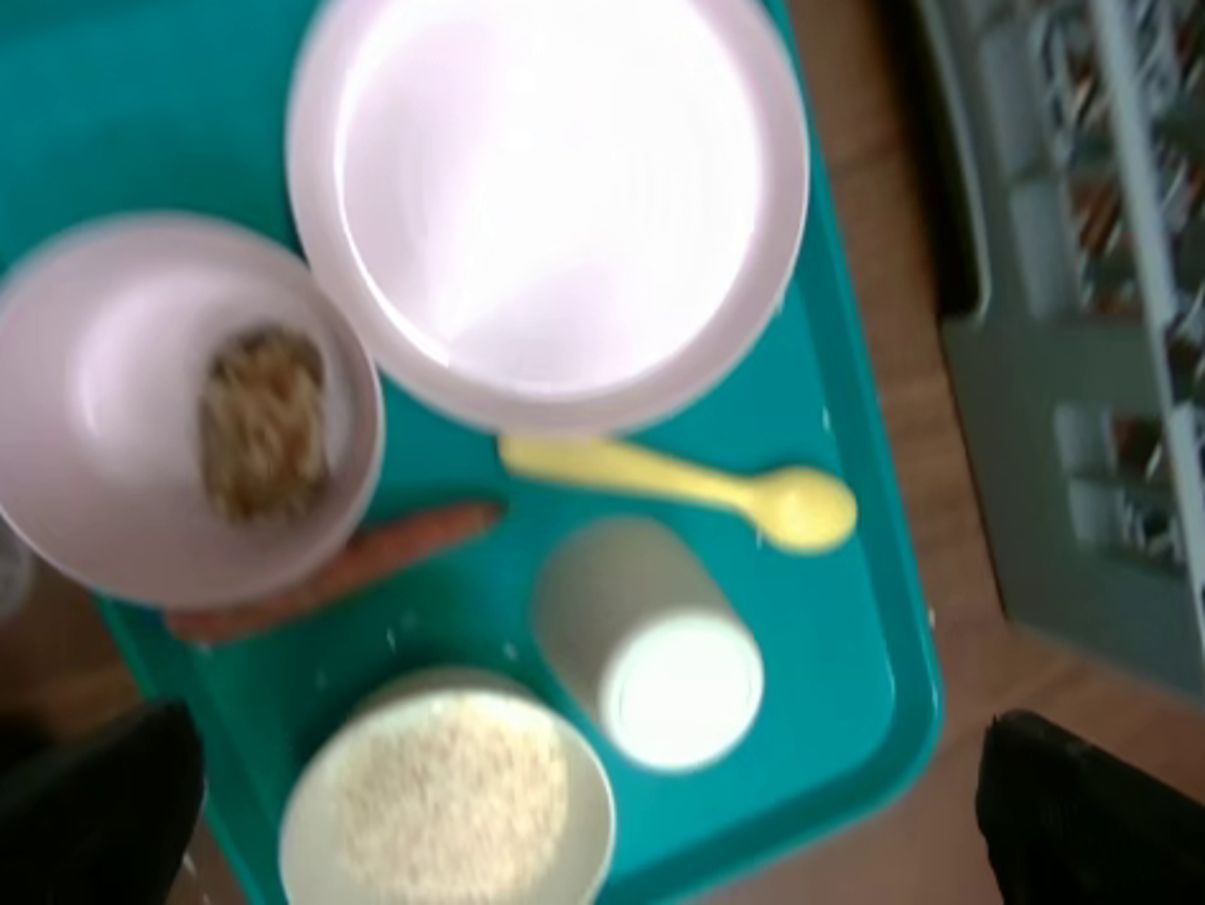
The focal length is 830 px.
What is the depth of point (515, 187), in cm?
30.6
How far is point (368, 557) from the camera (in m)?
0.301
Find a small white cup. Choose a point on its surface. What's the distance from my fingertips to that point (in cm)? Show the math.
Where the fingertips would meet: pixel (586, 740), depth ≈ 9.5 cm
Small white cup: pixel (650, 651), depth ≈ 26.3 cm
Ahead = object depth - fingertip depth = 26.3 - 9.5 = 16.8 cm
Right of the fingertips ≈ 1.9 cm
Down from the fingertips ≈ 3.1 cm
Distance = √(ahead² + right² + down²) = √(16.8² + 1.9² + 3.1²) = 17.2 cm
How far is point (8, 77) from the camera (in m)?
0.267
